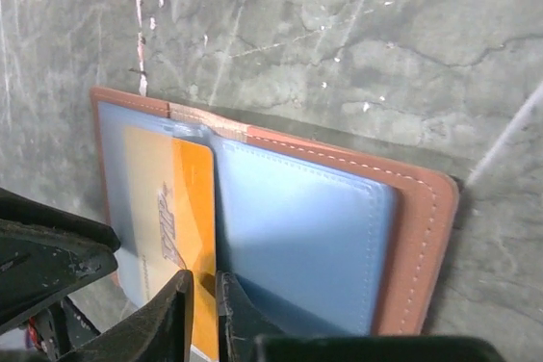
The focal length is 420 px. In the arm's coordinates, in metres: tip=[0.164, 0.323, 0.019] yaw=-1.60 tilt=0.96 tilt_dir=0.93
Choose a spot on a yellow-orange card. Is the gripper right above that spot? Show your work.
Yellow-orange card: at (169, 164)
Where the gripper would land: (208, 280)
Gap right in the image: about -0.020 m
Gap up in the image: about 0.039 m
Image right, in the arm's axes = (cos(yaw), sin(yaw)) = (cos(-1.60), sin(-1.60)) = (-0.029, -1.000)
Image up, in the arm's axes = (-sin(yaw), cos(yaw)) = (1.000, -0.029)
Move = gap right * image right + gap up * image up = -0.020 * (-0.029, -1.000) + 0.039 * (1.000, -0.029) = (0.040, 0.019) m
Goal = tip + move = (0.164, 0.323) + (0.040, 0.019) = (0.204, 0.342) m
Distance to move = sqrt(0.040^2 + 0.019^2) = 0.044 m
Lined up (within 0.02 m)? 0.044 >= 0.02, so no
